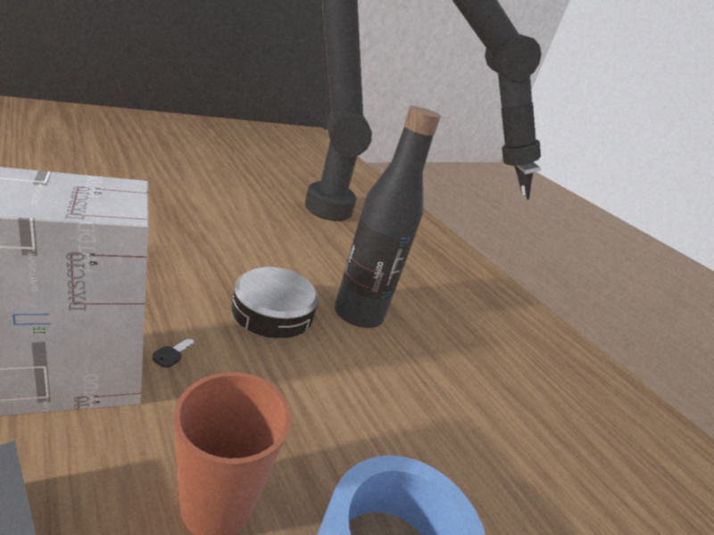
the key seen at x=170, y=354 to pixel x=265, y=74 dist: 0.770 metres.
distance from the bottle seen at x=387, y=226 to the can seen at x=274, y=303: 0.132 metres.
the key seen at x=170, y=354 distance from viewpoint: 0.415 metres.
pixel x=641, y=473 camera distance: 0.446 metres.
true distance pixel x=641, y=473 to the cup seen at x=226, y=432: 0.383 metres.
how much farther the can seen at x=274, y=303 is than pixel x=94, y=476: 0.148 metres.
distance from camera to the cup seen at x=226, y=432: 0.315 metres.
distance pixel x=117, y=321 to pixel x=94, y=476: 0.102 metres.
